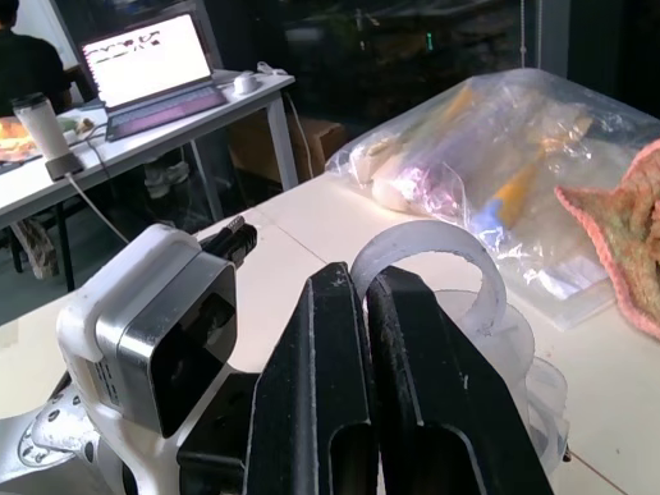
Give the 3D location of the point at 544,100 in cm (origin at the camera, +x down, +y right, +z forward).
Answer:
(-18.6, 27.1, 66.2)

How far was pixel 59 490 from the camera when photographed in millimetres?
182

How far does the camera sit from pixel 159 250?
0.136 m

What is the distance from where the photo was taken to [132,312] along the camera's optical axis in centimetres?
11.9

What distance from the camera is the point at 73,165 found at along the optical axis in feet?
3.960

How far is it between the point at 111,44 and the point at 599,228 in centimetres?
148.2

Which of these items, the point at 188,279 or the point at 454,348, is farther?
the point at 188,279

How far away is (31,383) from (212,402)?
440 mm

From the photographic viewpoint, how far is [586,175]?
55.7 centimetres

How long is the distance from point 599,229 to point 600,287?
0.056 metres

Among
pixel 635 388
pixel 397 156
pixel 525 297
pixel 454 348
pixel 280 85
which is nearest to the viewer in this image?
pixel 454 348

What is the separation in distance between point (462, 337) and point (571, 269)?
0.437 m

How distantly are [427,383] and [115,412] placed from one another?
3.99 inches

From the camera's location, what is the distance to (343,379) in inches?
2.56

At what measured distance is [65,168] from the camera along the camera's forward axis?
120.1cm

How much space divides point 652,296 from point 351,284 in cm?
40.8

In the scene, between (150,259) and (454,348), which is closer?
(454,348)

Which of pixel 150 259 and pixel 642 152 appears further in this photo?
pixel 642 152

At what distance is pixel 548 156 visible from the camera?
0.598 metres

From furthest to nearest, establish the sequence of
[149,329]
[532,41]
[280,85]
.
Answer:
[280,85], [532,41], [149,329]

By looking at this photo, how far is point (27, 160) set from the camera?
1.340 m

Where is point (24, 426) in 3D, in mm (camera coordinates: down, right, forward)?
(74, -126, 200)

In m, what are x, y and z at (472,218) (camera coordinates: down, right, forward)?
(-0.029, 0.145, 0.525)
